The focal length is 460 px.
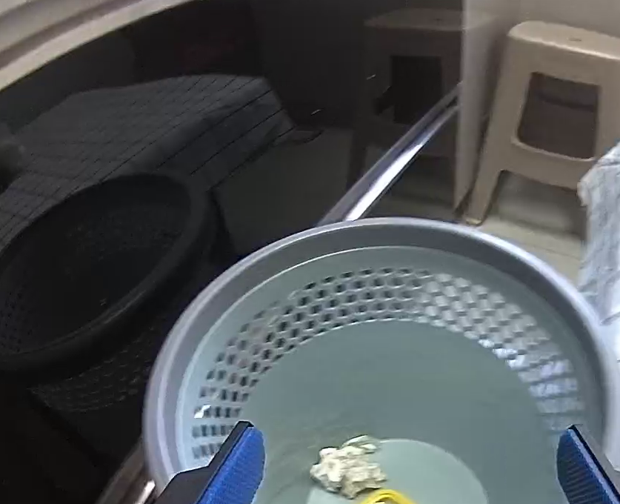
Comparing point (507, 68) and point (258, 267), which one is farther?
point (507, 68)

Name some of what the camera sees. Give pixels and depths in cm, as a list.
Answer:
- grey perforated basket (382,236): 32.5 cm
- crumpled paper ball (347,466): 40.4 cm

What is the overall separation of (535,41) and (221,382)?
844mm

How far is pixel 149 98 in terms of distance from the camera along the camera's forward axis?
78.1 centimetres

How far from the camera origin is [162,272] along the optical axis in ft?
1.045

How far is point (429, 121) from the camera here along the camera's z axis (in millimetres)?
648

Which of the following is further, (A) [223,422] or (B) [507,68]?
(B) [507,68]

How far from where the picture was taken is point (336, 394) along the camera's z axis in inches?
15.58

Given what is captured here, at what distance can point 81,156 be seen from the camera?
63.3 cm

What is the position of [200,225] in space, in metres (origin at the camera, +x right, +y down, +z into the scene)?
(-0.089, -0.022, 0.361)

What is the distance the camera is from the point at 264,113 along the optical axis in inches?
28.64

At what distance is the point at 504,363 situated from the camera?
311 mm

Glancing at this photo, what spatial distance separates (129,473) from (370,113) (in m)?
0.970

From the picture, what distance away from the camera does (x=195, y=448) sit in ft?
0.803

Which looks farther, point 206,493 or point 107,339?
point 107,339

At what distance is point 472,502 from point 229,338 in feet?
0.964

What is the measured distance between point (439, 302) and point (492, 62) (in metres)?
0.761

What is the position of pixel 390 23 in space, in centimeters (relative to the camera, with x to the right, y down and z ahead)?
(15.2, -51.2, 91.2)
